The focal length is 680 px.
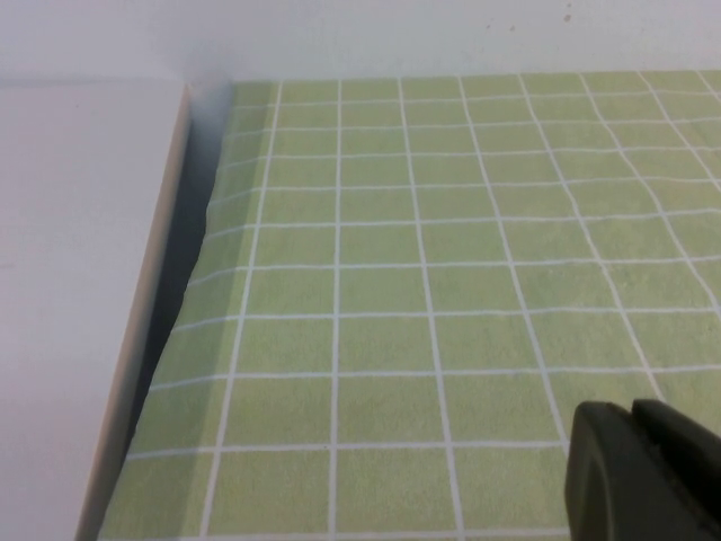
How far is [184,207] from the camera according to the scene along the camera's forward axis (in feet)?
2.030

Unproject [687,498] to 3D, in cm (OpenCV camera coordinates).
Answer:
(3.9, 2.6, 8.1)

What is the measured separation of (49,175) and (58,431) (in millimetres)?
239

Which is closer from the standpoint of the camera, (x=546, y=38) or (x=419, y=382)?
(x=419, y=382)

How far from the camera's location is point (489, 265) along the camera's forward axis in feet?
1.296

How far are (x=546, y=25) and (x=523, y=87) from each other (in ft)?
0.175

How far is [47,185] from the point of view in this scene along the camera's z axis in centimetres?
47.6

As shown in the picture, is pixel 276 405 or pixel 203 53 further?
pixel 203 53

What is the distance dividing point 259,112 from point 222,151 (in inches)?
2.28

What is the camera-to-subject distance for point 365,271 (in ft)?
1.289

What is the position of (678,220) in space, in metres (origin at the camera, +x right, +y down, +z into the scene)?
(0.200, -0.037, 0.425)

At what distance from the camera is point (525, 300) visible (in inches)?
14.60

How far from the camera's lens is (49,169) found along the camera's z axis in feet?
1.614

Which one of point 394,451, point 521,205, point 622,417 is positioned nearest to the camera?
point 622,417

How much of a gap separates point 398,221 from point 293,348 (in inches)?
4.98

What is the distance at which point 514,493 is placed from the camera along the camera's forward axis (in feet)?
0.918

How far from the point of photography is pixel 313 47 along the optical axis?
583 millimetres

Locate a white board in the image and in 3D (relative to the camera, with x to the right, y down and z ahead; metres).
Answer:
[68,282], at (-0.166, 0.001, 0.396)
